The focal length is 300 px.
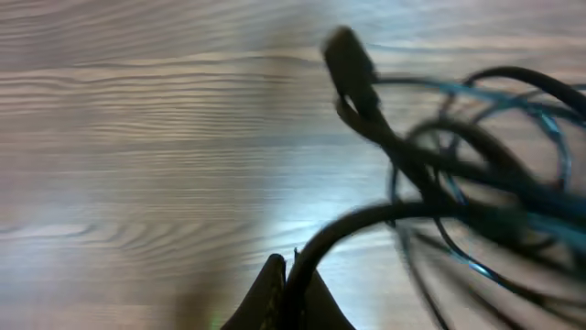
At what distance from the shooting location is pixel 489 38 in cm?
22.2

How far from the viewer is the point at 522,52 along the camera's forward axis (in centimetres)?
22.4

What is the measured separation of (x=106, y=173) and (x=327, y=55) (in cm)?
24.2

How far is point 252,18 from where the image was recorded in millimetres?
229

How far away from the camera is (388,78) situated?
239 millimetres

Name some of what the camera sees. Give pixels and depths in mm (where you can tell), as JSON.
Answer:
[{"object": "cables", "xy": [458, 173]}, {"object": "worktop", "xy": [136, 138], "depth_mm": 278}]

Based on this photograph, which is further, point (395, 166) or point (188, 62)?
point (395, 166)

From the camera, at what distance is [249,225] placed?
1.013ft

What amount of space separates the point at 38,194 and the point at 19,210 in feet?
0.12

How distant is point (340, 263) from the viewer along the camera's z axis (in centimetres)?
32.1

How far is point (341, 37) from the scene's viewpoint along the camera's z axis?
0.23 m

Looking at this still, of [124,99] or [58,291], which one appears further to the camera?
[58,291]

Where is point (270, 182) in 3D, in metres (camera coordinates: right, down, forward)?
(-0.022, 0.017, 0.286)

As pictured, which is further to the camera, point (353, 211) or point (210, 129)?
point (353, 211)

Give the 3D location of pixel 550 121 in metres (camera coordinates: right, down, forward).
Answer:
(0.212, -0.036, 0.244)

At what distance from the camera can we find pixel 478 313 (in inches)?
13.18

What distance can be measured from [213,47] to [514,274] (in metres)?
0.37

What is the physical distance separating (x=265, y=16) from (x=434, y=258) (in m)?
0.28
